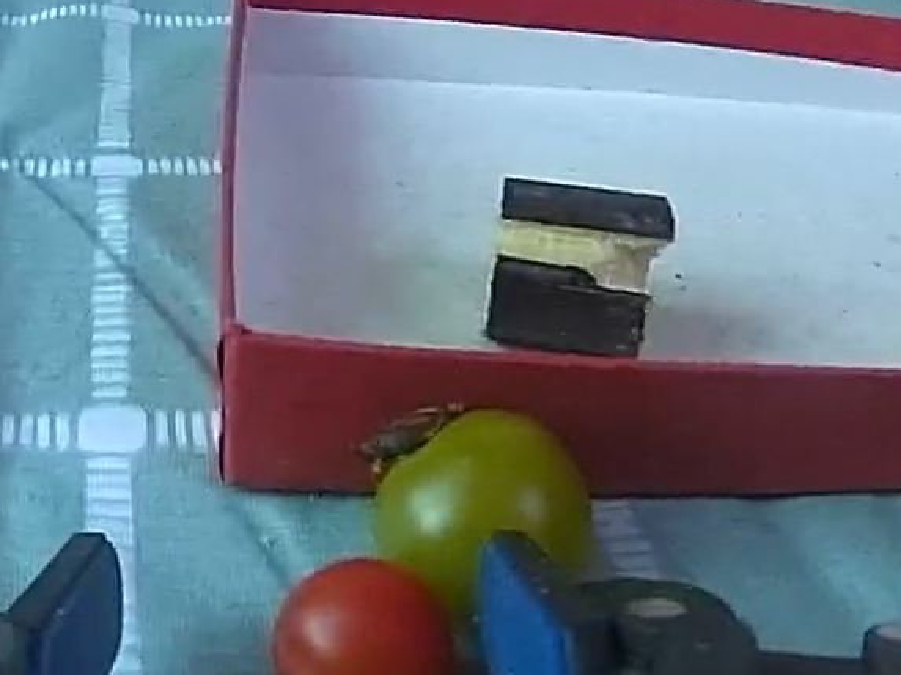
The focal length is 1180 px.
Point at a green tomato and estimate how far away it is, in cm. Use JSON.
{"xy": [492, 474], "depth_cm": 17.0}
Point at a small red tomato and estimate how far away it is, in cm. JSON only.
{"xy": [360, 638], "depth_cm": 15.5}
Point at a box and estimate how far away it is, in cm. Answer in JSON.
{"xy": [876, 304], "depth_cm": 26.9}
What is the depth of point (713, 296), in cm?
26.5
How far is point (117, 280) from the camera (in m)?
0.256
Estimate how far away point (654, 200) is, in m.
0.232
